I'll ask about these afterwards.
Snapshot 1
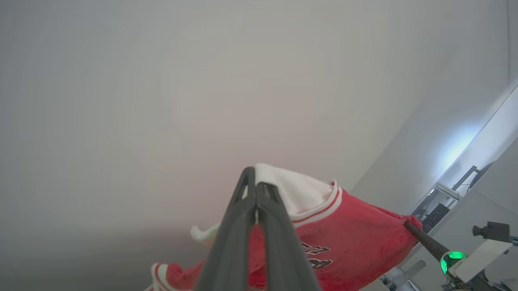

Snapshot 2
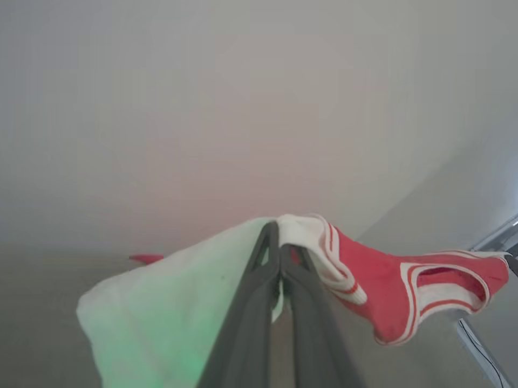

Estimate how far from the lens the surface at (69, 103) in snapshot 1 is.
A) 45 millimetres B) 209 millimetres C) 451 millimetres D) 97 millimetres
B) 209 millimetres
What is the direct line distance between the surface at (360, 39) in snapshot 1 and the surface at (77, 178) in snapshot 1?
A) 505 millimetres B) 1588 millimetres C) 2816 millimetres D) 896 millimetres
A) 505 millimetres
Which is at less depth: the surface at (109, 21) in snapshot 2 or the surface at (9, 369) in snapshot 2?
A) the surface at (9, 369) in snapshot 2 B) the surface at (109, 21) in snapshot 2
A) the surface at (9, 369) in snapshot 2
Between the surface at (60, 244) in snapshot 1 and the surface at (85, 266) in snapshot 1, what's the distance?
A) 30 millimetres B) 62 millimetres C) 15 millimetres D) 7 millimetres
B) 62 millimetres
